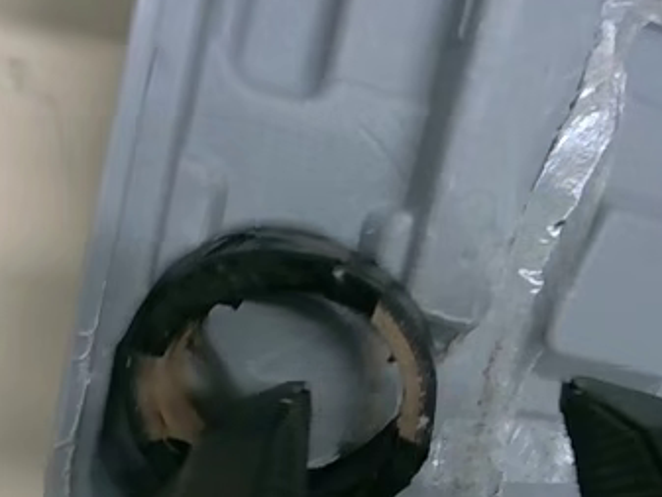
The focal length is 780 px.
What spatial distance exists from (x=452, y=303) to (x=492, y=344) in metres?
0.011

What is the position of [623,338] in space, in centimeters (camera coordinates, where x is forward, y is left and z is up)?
(13.9, -5.4, -1.7)

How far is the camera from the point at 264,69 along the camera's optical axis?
12.5 centimetres

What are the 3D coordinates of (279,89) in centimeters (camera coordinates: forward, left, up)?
(12.5, 0.8, 2.5)

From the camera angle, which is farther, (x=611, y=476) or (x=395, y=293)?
(x=395, y=293)

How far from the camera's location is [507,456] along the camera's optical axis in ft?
0.447

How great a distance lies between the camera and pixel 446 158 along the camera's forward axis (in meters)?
0.129

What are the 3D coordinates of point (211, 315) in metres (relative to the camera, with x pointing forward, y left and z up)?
(0.116, 0.018, -0.010)

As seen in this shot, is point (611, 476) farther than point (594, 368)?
No

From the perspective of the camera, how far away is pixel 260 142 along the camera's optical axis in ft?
0.409

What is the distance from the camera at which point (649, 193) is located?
138 mm

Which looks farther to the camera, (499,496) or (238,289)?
(499,496)

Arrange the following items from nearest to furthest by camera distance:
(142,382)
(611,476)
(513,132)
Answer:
1. (611,476)
2. (142,382)
3. (513,132)

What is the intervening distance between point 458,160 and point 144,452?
6.8cm

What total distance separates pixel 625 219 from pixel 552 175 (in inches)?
0.65

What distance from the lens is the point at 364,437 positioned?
0.377 feet

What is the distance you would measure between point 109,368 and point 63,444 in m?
0.013

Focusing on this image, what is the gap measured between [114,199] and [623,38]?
8.9 centimetres

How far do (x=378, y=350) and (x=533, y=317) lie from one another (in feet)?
0.109

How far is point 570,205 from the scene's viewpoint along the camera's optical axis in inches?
5.32

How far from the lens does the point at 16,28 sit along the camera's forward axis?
0.128 m

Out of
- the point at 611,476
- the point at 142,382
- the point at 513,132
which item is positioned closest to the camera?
the point at 611,476

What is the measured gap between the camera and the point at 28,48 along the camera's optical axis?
12.8cm
